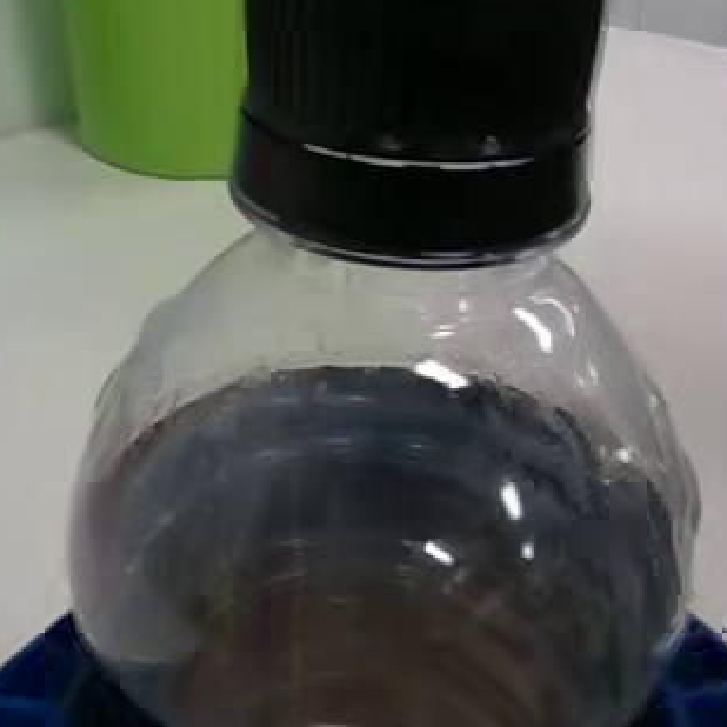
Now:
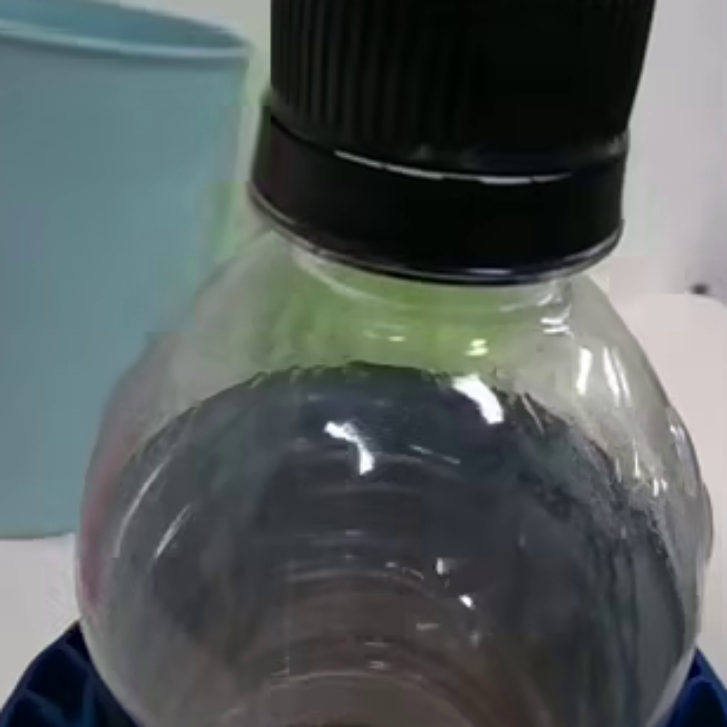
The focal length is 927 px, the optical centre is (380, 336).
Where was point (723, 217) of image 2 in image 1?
out of view
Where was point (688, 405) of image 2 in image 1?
hidden
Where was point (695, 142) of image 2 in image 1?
out of view
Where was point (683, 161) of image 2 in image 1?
out of view
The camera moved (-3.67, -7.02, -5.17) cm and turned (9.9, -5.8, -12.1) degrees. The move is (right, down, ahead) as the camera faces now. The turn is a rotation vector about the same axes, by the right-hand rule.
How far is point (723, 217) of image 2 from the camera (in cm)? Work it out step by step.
Match in image 1: out of view, so can't triangulate
Estimated depth ≈ 96.9 cm
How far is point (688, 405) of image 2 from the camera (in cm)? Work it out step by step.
Match in image 1: hidden, so can't triangulate
Estimated depth ≈ 70.4 cm
